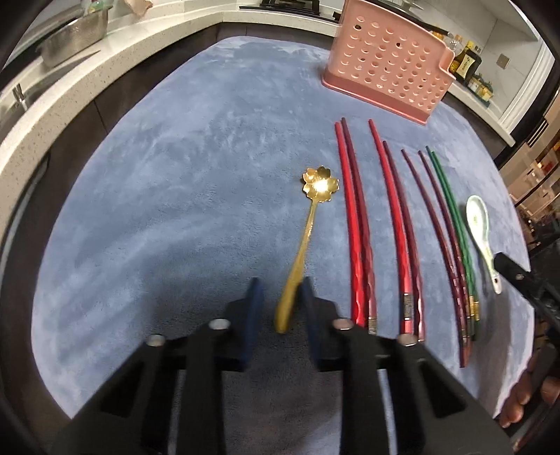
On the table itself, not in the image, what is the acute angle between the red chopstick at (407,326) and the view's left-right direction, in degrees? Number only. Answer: 90
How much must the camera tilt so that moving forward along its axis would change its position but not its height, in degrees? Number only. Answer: 63
